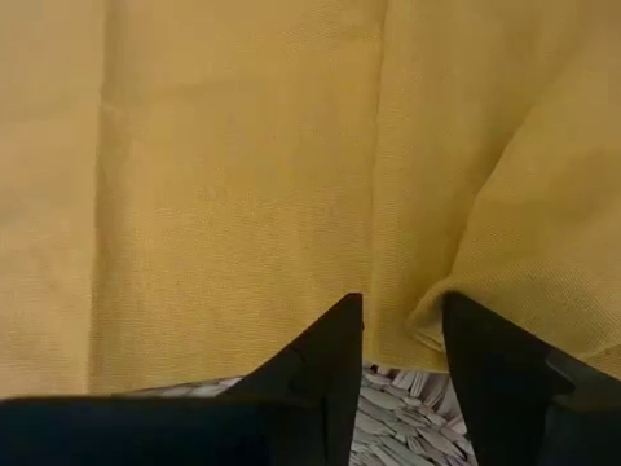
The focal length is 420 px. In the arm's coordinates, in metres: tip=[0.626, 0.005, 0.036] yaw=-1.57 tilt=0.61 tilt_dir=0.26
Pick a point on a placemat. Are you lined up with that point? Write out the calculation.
Placemat: pixel (391, 386)
Going straight down, the gripper lands at: (405, 311)
Error right in the picture ≈ -0.006 m
Error up in the picture ≈ -0.023 m
Picture right, in the arm's axes = (cos(yaw), sin(yaw)) = (cos(-1.57), sin(-1.57)) = (0.001, -1.000)
Picture up, in the arm's axes = (-sin(yaw), cos(yaw)) = (1.000, 0.001)
Move = error right · picture right + error up · picture up = -0.006 · (0.001, -1.000) + (-0.023) · (1.000, 0.001) = (-0.023, 0.006) m
New position = tip + move = (0.626, 0.005) + (-0.023, 0.006) = (0.603, 0.011) m
Distance to move = √((-0.023)² + 0.006²) = 0.024 m
Lined up (within 0.02 m)? 0.024 ≥ 0.02, so no
